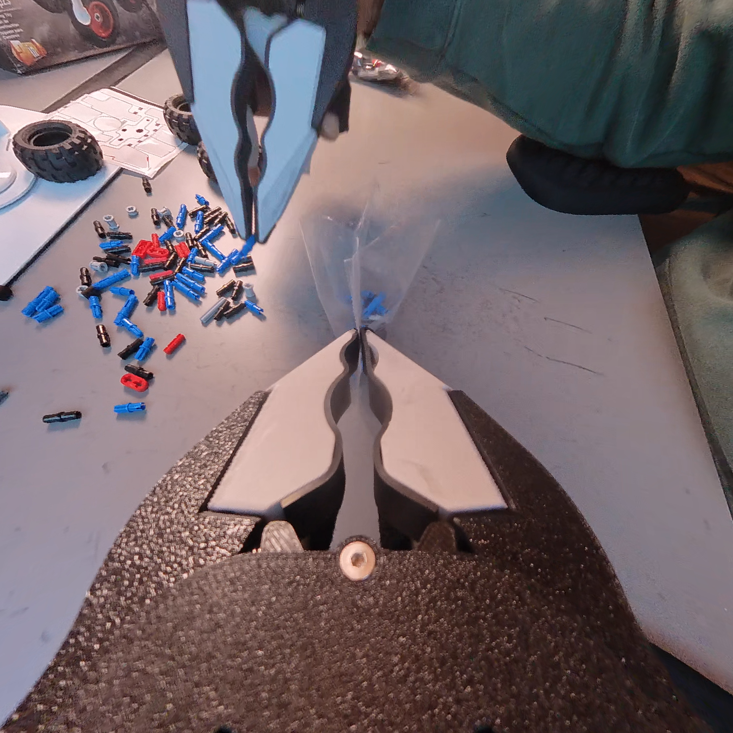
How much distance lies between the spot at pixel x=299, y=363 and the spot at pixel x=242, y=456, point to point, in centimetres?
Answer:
~13.5cm
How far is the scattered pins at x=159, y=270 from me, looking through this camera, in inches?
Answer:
~9.1in
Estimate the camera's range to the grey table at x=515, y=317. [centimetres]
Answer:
~24.1cm
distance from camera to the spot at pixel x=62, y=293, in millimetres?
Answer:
~214mm
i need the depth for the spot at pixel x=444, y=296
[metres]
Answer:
~0.244m
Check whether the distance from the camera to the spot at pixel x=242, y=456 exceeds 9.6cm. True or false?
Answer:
false
